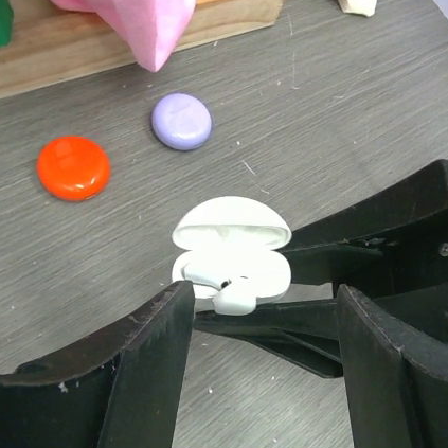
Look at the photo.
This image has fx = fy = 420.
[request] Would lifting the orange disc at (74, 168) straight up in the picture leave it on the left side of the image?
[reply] yes
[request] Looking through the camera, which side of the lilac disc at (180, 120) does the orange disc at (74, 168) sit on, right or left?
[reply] left
